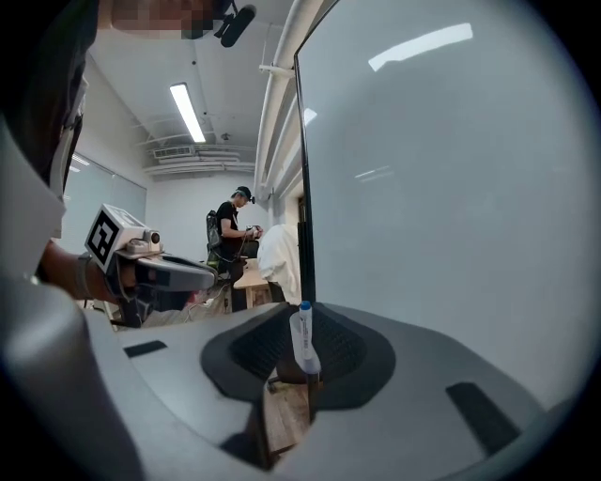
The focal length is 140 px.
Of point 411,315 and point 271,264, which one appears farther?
point 271,264

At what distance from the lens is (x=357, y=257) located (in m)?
0.181

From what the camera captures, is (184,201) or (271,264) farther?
(184,201)

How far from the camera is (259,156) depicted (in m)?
1.395

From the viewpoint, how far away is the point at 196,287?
0.508 feet

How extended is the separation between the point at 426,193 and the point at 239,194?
5.745 feet

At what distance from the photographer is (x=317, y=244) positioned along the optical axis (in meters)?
0.264

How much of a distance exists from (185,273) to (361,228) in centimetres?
22.8

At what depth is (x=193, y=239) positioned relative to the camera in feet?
8.880

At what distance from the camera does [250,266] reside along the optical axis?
5.516 ft

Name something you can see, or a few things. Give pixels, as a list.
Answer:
- whiteboard [451,189]
- blue-capped marker [306,331]

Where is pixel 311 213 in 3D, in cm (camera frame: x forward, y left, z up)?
(27.6, -2.1, 4.4)

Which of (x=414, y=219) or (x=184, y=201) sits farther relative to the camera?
(x=184, y=201)

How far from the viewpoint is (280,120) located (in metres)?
1.017

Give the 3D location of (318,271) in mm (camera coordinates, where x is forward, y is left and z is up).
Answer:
(266, -35, -69)

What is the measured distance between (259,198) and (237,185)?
71.8 centimetres

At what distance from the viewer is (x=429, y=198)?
99 mm

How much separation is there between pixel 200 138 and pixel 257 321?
9.275ft
